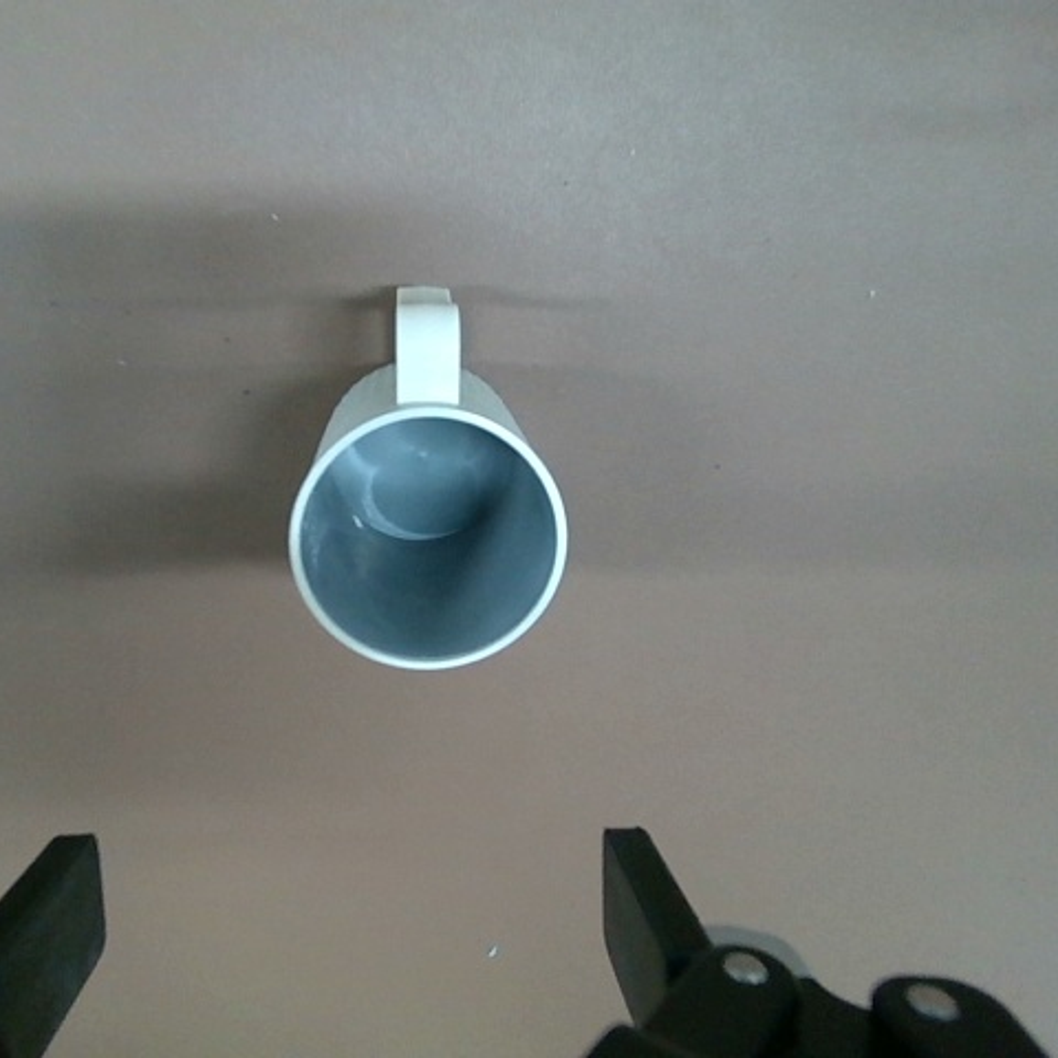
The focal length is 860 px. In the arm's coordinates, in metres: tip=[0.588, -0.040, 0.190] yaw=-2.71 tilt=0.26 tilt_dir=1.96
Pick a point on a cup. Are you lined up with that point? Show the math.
Cup: pixel (428, 530)
Spot straight below the gripper: (384, 510)
Offset right in the picture ≈ 0.017 m
Offset up in the picture ≈ -0.009 m
Picture right, in the arm's axes = (cos(yaw), sin(yaw)) = (cos(-2.71), sin(-2.71)) = (-0.908, -0.418)
Picture up, in the arm's axes = (-sin(yaw), cos(yaw)) = (0.418, -0.908)
Move = offset right × picture right + offset up × picture up = 0.017 × (-0.908, -0.418) + (-0.009) × (0.418, -0.908) = (-0.019, 0.001) m
Target = tip + move = (0.588, -0.040) + (-0.019, 0.001) = (0.569, -0.039) m
Distance to move = √((-0.019)² + 0.001²) = 0.019 m
Lined up (within 0.02 m)? 0.019 < 0.02, so yes
